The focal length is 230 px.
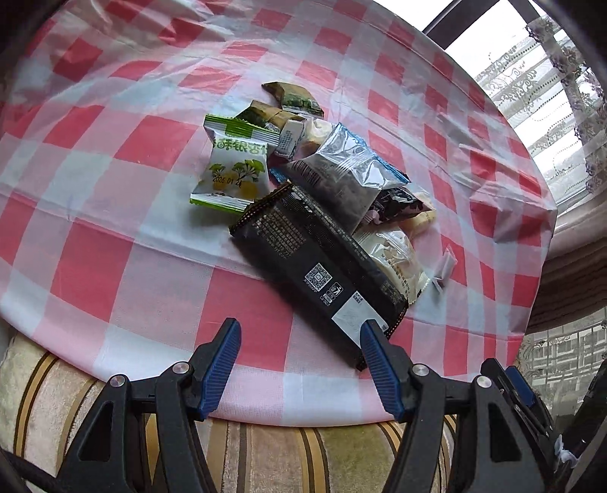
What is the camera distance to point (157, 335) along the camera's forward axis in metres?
0.112

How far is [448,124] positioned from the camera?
0.319m

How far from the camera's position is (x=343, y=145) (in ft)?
0.552

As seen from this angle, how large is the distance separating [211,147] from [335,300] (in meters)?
0.149

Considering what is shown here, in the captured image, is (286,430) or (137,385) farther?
(286,430)

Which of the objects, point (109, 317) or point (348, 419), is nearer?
point (109, 317)

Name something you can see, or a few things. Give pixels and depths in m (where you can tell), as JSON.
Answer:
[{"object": "clear bag", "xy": [342, 171]}, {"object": "pale wrapper", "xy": [395, 262], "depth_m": 0.172}, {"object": "worktop", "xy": [114, 266], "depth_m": 0.111}, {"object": "long black packet", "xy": [315, 266], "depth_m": 0.145}]

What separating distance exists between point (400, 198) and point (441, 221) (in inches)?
4.90

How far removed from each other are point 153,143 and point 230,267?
0.403 feet

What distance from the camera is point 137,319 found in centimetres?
11.0

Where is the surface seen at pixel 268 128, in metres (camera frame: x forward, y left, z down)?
(0.160, 0.024, -0.104)

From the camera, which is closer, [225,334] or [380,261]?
[225,334]

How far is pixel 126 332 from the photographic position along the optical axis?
0.342ft

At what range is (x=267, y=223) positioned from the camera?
14.2 centimetres

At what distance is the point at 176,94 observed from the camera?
163 mm

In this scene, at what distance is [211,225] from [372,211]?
0.119 metres

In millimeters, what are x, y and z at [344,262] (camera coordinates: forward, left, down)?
(149, -29, 1)

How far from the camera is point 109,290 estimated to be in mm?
106
